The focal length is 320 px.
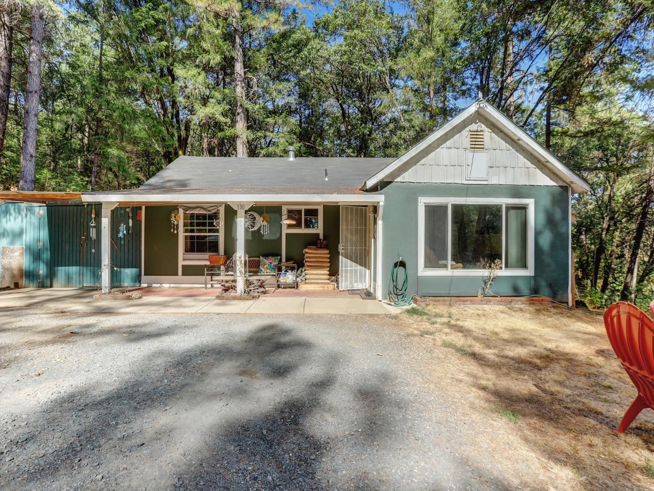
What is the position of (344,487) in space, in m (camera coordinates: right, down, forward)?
(0.11, 1.52, 2.05)

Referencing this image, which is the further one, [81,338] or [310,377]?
[81,338]

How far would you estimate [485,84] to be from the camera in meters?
15.2

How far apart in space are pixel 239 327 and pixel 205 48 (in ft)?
49.5

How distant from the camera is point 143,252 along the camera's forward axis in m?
9.02

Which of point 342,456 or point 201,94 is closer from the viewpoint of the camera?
point 342,456

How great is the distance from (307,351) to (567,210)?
707 centimetres

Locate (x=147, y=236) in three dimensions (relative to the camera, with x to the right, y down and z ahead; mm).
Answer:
(-5038, -256, 9069)

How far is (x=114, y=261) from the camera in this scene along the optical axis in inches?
345

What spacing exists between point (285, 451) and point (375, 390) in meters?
1.25

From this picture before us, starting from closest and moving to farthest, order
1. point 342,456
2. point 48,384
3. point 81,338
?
1. point 342,456
2. point 48,384
3. point 81,338

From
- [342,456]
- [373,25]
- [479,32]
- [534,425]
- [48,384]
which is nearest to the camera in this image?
[342,456]

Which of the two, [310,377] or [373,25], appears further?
[373,25]

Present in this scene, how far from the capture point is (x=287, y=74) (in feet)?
61.5

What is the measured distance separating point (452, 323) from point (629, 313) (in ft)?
12.1

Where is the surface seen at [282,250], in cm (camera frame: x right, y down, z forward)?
(-130, 16, 944)

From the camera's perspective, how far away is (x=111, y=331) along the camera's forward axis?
507 centimetres

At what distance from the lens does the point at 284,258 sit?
30.9 feet

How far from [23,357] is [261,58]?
17246 millimetres

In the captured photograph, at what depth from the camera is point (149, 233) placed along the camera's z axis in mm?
9085

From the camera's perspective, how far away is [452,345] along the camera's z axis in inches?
190

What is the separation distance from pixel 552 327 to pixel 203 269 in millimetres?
8367

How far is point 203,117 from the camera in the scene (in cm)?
1489
